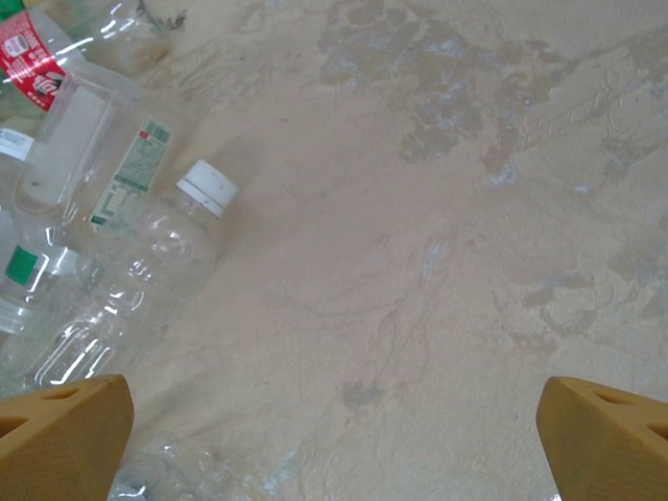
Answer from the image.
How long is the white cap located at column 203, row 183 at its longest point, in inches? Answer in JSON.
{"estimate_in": 1.1}
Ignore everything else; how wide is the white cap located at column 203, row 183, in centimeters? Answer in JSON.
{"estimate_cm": 2.0}
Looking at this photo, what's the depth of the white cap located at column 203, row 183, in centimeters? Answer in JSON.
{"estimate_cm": 23.3}
